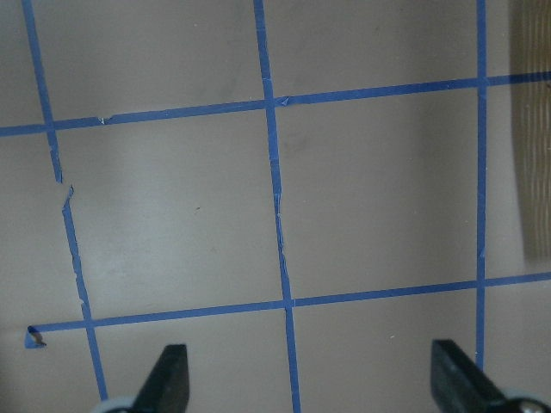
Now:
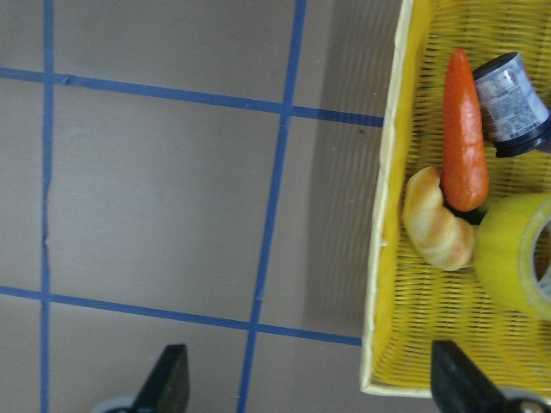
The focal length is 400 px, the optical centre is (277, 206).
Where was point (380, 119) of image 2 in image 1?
out of view
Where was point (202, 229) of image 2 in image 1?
[422, 205]
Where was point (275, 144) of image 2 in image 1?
[477, 114]
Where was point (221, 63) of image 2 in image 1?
[421, 55]
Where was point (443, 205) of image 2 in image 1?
out of view
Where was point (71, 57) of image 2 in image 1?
[289, 80]
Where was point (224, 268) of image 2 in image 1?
[446, 236]
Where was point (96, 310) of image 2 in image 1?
[335, 305]
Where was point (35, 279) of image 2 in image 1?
[276, 290]
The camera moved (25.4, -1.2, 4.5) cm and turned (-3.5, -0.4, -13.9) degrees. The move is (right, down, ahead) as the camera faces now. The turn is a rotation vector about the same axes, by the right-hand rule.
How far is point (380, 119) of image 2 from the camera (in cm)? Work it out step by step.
Match in image 1: out of view, so can't triangulate
Depth by eye ≈ 39.0 cm
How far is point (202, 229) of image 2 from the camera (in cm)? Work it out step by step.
Match in image 1: (422, 205)
Lens distortion: small
With the camera's turn undone = (422, 205) rotated by (3.5, 0.4, 13.9) degrees = (424, 216)
Shift in x = 424 − 202 = 222 px
Pixels from centre = 424 − 277 = 147 px
Depth = (focal length × move right − pixels from centre × move ahead) / shift = (400 × 25.4 − 147 × 4.5) / 222 = (10160 − 661.5) / 222 = 9498.5 / 222 = 42.8 cm
